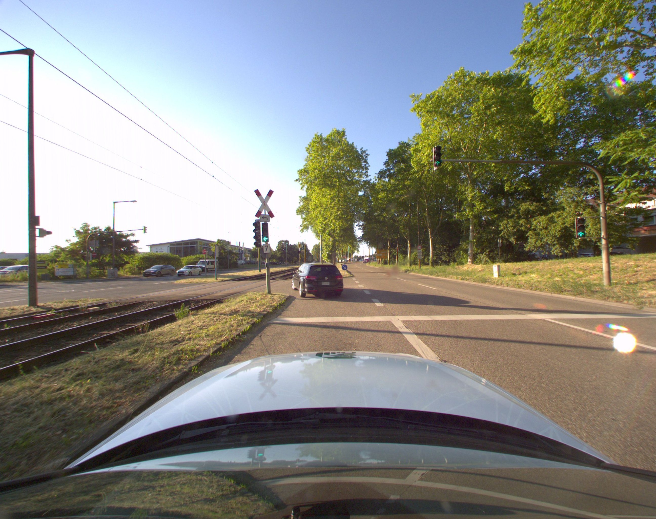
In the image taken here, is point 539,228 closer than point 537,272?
No

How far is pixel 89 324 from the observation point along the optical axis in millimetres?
6848

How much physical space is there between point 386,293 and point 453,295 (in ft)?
9.10

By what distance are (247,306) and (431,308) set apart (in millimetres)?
5788

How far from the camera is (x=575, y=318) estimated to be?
244 inches

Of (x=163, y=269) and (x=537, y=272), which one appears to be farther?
(x=163, y=269)

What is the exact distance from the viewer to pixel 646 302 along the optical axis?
7.42 metres

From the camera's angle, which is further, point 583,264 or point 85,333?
point 583,264

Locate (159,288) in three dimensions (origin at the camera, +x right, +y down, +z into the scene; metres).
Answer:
(-11.80, 2.05, 16.73)

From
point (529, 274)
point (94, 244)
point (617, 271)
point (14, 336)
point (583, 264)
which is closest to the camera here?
point (14, 336)

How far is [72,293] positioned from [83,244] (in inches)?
946

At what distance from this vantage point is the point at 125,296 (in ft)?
42.1

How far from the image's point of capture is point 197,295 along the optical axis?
11.6 meters

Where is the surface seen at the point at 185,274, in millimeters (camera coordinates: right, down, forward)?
(-20322, 2233, 33891)

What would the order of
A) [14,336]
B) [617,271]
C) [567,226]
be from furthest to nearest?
[567,226]
[617,271]
[14,336]

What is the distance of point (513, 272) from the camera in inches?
669

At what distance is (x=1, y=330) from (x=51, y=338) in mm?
3225

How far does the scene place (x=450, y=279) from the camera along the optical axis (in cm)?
1978

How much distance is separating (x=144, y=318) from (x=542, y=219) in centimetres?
2795

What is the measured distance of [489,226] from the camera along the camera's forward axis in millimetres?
29238

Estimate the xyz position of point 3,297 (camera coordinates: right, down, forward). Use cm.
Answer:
(-1909, 225, 1422)

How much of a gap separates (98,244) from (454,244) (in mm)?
55260

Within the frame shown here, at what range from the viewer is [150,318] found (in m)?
7.55
